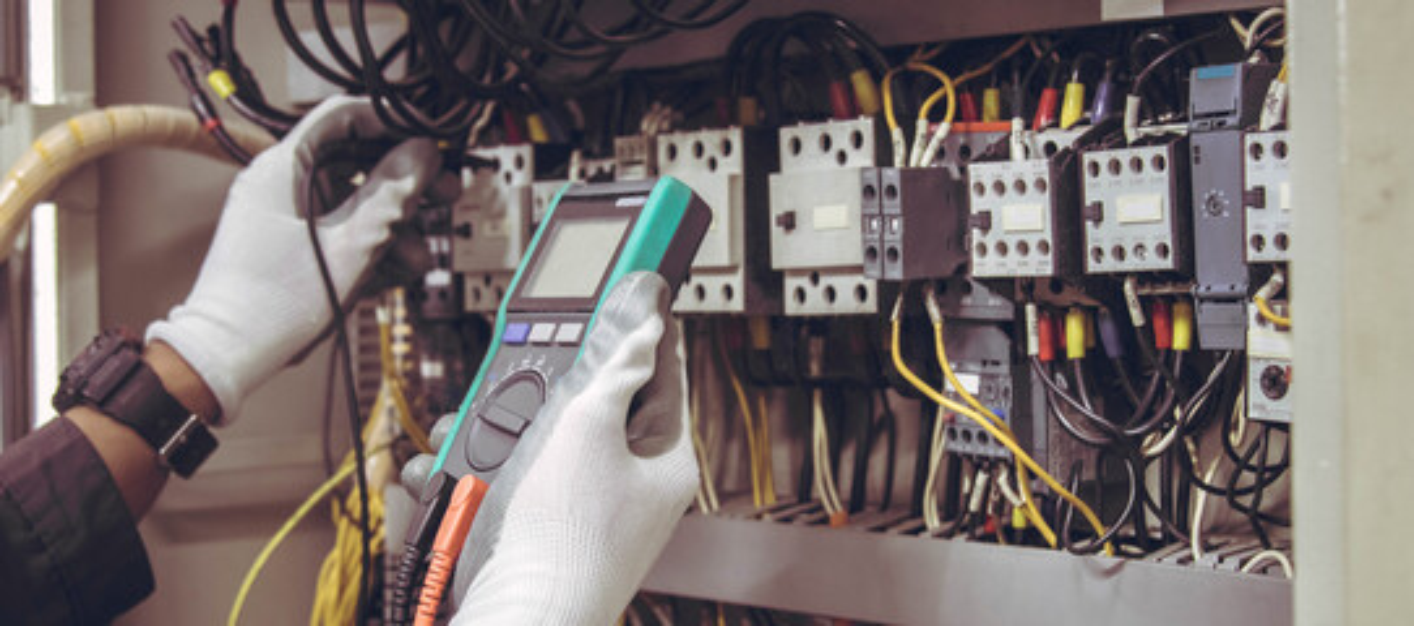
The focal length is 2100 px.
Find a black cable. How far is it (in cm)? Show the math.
Pixel: (350, 389)
Edge pixels: (314, 165), (366, 609)
Apparent span = sqrt((366 - 314)**2 + (609 - 165)**2) = 447 px
True span ~ 28.3 cm
Depth = focal length * true span / apparent span = 2100 * 28.3 / 447 = 133.0 cm
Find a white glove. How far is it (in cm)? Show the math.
Pixel: (280, 256)
Edge pixels: (199, 374), (382, 126)
Apparent span = sqrt((382 - 199)**2 + (374 - 126)**2) = 308 px
True span ~ 18.7 cm
Depth = focal length * true span / apparent span = 2100 * 18.7 / 308 = 127.5 cm
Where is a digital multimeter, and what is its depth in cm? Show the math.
Pixel: (567, 303)
Edge pixels: (434, 481), (663, 178)
Apparent span = sqrt((663 - 434)**2 + (481 - 178)**2) = 380 px
True span ~ 19.3 cm
Depth = focal length * true span / apparent span = 2100 * 19.3 / 380 = 106.7 cm
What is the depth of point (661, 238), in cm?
105.7
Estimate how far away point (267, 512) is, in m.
1.429
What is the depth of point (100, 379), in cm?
121.5
